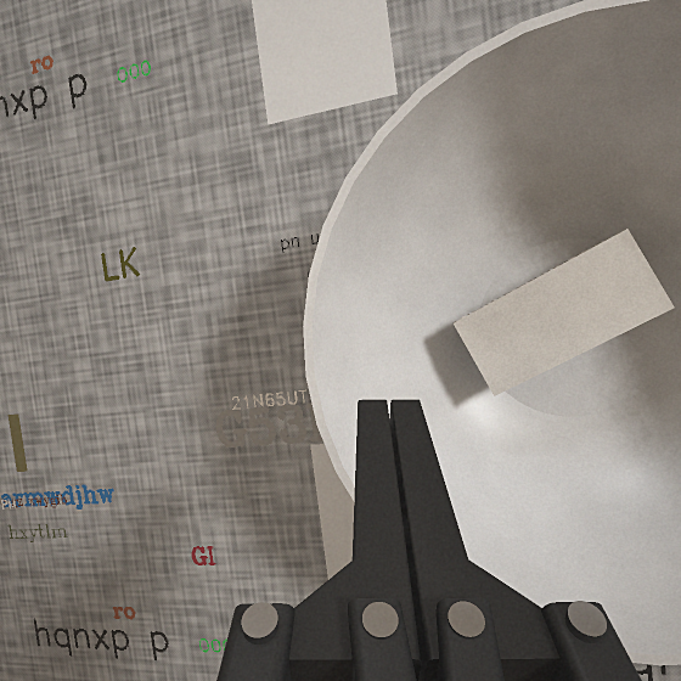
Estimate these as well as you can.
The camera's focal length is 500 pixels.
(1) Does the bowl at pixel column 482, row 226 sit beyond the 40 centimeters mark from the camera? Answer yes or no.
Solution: No.
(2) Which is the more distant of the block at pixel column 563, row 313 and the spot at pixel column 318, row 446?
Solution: The spot at pixel column 318, row 446.
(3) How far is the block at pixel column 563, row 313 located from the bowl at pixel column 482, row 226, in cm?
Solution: 4.9 centimeters.
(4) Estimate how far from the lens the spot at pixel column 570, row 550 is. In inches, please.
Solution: 7.2 inches.
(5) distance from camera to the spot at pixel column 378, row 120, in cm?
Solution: 22.6 centimeters.
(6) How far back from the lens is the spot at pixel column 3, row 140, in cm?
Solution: 27.5 centimeters.
